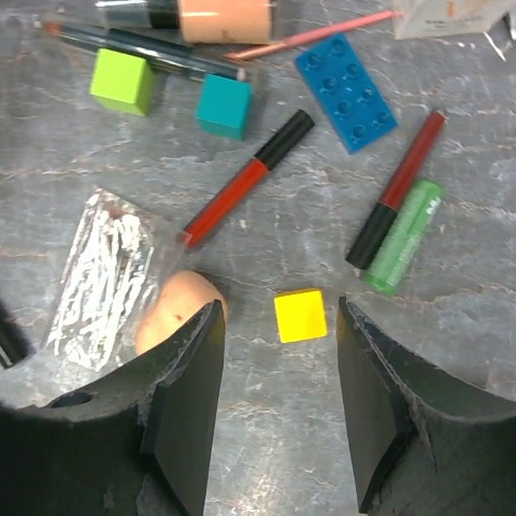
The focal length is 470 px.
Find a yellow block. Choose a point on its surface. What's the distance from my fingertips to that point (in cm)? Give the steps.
Where the fingertips would meet: at (279, 312), depth ≈ 15.0 cm
Yellow block: at (300, 315), depth ≈ 24.9 cm
Forward = object depth - fingertip depth = 24.9 - 15.0 = 9.9 cm
Right of the fingertips ≈ 1.0 cm
Down from the fingertips ≈ 1.3 cm
Distance = √(forward² + right² + down²) = √(9.9² + 1.0² + 1.3²) = 10.0 cm
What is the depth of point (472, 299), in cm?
28.0
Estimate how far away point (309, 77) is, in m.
0.265
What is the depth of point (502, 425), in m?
0.042
